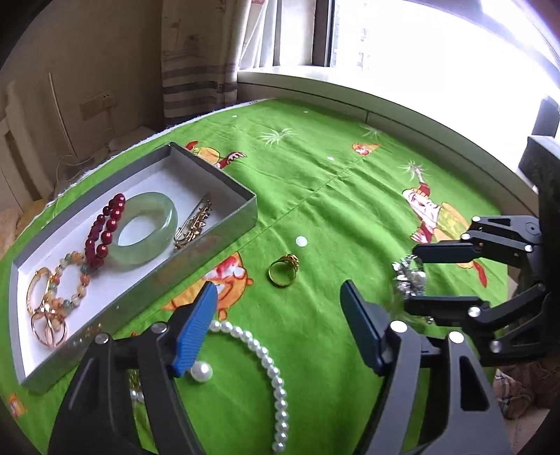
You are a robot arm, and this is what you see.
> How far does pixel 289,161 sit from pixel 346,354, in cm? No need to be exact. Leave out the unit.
22
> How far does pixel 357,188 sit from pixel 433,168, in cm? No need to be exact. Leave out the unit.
19
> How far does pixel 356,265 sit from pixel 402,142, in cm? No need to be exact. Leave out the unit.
31
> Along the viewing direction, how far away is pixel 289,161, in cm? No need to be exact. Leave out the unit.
26
